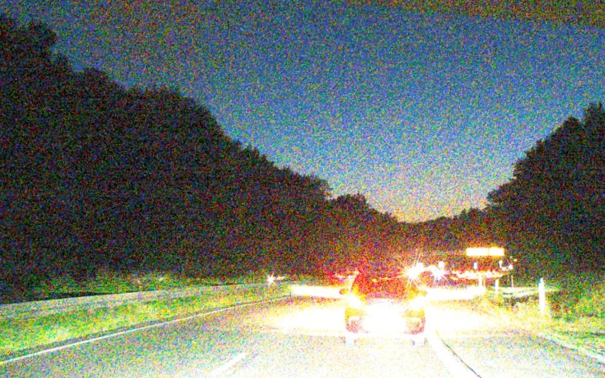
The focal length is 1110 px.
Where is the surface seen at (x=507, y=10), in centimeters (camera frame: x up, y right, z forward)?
(288, 348, 1880)

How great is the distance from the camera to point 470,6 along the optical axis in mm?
18543

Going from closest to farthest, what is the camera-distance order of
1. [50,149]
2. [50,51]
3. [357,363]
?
[357,363]
[50,149]
[50,51]

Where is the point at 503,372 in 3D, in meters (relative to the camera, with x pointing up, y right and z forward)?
(-2.75, 3.16, 17.21)

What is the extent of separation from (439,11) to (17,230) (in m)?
61.1

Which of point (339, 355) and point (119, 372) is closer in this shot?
point (119, 372)

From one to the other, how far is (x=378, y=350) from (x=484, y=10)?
6.54 meters

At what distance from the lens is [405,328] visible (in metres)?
20.8

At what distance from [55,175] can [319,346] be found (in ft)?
174

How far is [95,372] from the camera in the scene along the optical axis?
1643 cm

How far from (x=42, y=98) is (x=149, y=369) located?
56.9m

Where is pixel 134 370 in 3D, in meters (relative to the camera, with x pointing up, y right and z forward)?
(-2.59, -2.53, 16.72)

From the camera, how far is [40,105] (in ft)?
235

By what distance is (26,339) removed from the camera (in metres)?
20.8

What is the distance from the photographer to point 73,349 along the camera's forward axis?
20.8 meters

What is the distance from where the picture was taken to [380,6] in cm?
1870

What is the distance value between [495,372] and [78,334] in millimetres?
10401

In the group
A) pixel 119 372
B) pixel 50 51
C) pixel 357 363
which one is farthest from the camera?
pixel 50 51

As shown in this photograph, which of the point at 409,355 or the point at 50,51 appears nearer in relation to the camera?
the point at 409,355

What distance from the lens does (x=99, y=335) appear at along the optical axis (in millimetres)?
24833

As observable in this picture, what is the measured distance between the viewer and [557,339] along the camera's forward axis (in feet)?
84.4

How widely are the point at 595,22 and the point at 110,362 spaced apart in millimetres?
10246

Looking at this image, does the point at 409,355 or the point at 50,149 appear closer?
the point at 409,355
